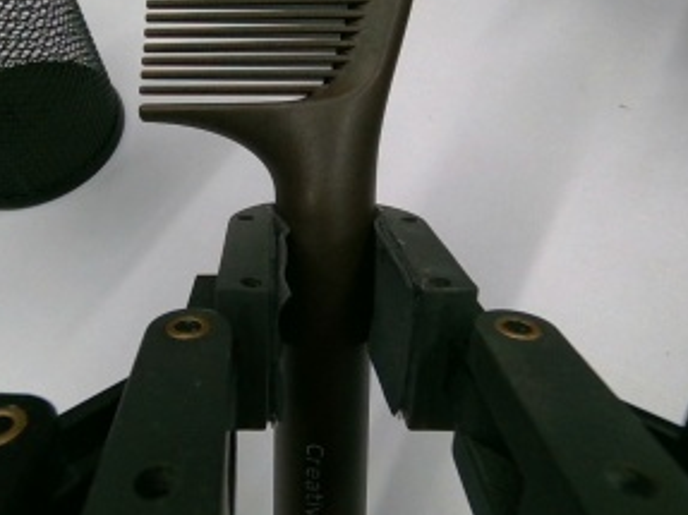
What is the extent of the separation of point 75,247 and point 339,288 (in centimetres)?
14.0

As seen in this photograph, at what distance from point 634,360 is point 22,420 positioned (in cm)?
18.3

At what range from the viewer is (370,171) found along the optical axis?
0.094 metres

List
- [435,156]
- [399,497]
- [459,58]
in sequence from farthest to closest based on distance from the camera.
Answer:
[459,58]
[435,156]
[399,497]

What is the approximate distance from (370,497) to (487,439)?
9.6 cm

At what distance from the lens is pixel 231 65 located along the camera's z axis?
8.6 cm

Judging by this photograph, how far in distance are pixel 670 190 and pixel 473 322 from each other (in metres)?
0.182

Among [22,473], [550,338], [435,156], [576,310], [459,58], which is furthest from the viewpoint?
[459,58]

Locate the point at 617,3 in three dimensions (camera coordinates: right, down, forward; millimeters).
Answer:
(139, -131, 280)

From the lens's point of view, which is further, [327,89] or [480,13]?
[480,13]

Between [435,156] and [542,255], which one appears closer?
[542,255]

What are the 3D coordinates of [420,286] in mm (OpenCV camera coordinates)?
(11, 4, 77)

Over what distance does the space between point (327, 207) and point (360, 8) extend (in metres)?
0.034

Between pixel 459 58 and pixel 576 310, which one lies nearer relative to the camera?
pixel 576 310

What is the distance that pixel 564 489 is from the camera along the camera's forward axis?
0.051 m

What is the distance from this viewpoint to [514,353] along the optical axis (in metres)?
0.069

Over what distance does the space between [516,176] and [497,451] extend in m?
0.168

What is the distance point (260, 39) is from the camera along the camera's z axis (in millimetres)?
86

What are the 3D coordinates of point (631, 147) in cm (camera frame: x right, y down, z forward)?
(11.9, -4.6, 23.0)

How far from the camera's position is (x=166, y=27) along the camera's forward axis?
84mm

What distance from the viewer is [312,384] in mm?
95

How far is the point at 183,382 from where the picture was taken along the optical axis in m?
0.060

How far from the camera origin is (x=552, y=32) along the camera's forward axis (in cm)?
26.6
